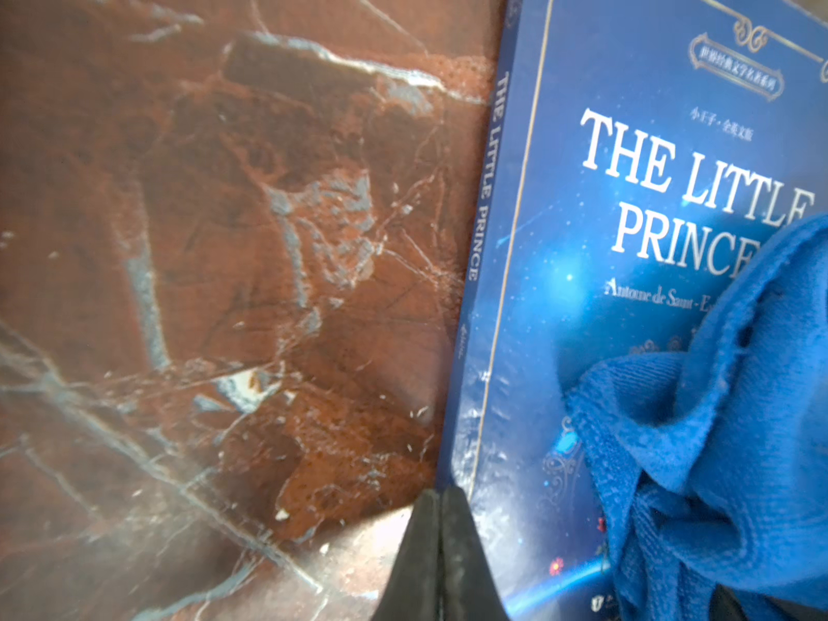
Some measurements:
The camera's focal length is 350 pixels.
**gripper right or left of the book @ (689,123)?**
Left

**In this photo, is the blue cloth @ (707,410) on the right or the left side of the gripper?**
Right

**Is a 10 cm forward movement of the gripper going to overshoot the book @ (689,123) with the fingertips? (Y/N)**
Y

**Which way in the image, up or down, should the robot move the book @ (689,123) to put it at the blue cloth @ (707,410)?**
Down

